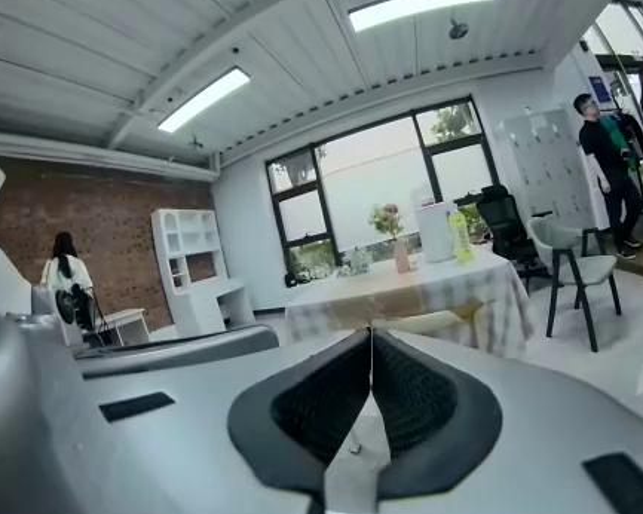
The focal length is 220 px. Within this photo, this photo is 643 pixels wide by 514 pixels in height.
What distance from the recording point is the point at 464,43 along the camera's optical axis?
1.560 m

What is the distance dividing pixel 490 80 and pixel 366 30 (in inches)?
76.37

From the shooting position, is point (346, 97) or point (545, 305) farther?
point (346, 97)

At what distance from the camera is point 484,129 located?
218.0cm

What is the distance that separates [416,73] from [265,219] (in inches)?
124.27

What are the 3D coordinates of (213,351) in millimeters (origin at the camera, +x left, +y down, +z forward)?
(51, 44, 101)

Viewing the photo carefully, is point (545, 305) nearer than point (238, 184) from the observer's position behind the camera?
Yes

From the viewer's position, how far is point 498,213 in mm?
1888

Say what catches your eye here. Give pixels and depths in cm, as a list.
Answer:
- chair [420,323]: 66.3 cm

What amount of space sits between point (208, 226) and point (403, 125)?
3527mm

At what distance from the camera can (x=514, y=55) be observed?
1.562m

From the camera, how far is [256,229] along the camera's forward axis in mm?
3702

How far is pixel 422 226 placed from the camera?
90.7 centimetres

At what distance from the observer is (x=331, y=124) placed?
3.005 meters

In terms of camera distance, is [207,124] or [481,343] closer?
[481,343]

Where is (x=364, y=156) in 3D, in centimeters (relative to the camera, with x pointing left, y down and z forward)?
(-62.0, -153.6, 314.4)

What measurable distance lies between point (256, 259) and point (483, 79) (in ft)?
14.552

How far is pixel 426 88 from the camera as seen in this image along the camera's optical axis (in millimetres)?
2263
